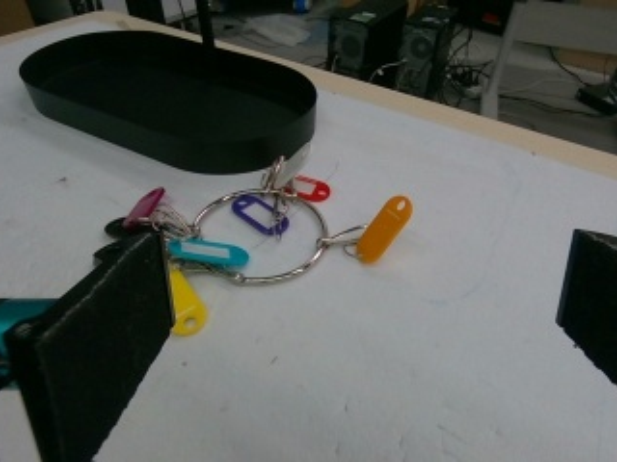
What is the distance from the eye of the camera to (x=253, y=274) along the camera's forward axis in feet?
0.835

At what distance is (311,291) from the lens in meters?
0.246

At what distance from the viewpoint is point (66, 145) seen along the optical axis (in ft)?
1.155

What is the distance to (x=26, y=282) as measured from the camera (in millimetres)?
248

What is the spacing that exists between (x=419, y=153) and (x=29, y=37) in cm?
51.0

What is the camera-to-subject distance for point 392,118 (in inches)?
15.73

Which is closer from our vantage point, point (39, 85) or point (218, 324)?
point (218, 324)

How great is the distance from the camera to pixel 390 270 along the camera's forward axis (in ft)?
0.850

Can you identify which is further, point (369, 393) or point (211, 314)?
point (211, 314)

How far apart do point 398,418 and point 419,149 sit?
0.237 meters

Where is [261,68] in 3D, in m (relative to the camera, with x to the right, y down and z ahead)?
(-0.047, -0.162, 0.418)

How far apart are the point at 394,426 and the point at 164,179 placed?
23.6cm

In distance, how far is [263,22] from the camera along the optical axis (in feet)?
8.184

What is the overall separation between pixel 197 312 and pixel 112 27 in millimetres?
501

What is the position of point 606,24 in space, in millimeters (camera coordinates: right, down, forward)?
(1107, -770, 1513)

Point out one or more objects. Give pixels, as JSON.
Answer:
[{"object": "yellow tag", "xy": [182, 307]}]

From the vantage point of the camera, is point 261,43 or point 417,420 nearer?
point 417,420

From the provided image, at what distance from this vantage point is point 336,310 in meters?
0.237
